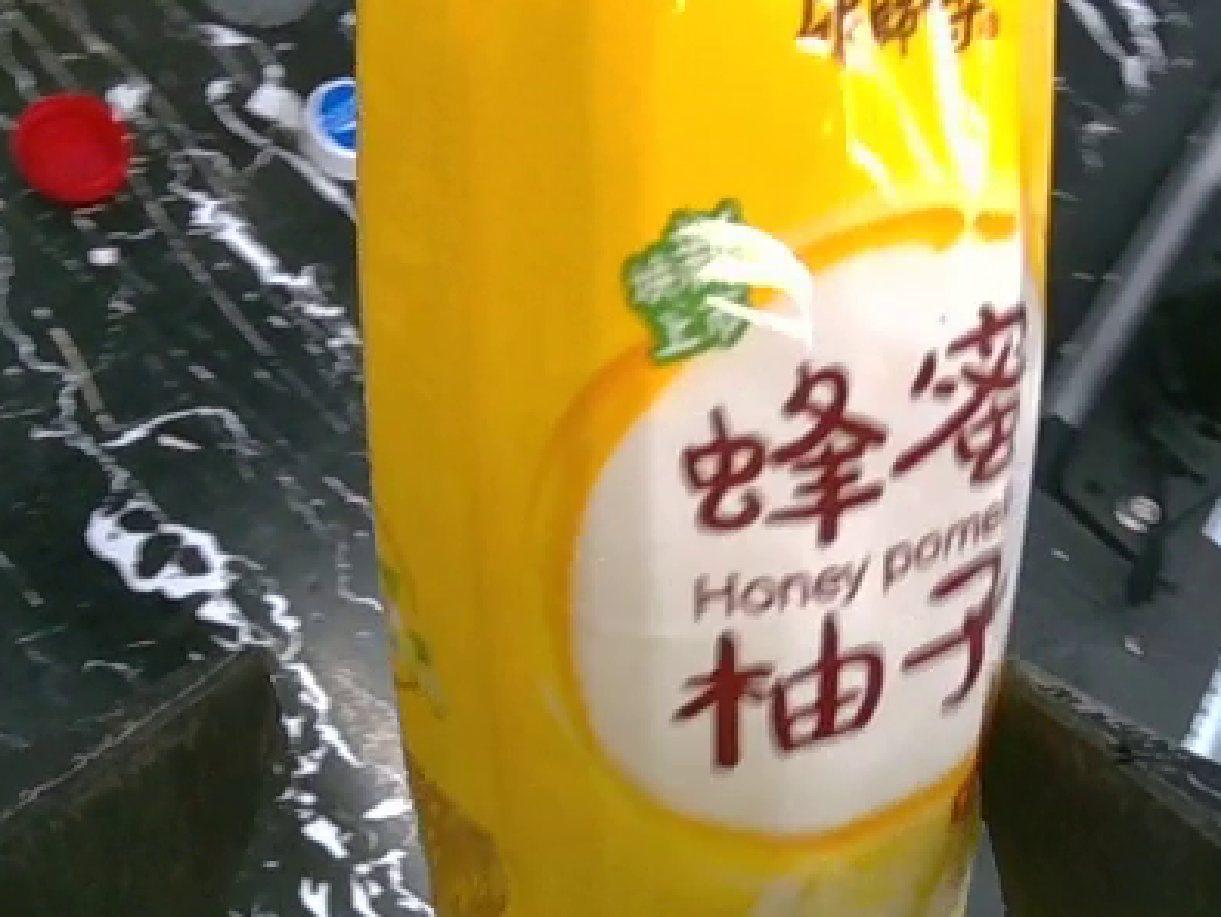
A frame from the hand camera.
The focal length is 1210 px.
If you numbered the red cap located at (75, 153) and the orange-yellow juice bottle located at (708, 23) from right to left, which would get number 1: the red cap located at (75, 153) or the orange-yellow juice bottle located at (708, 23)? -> The orange-yellow juice bottle.
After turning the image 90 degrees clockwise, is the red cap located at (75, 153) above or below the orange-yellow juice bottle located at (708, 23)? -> Above.
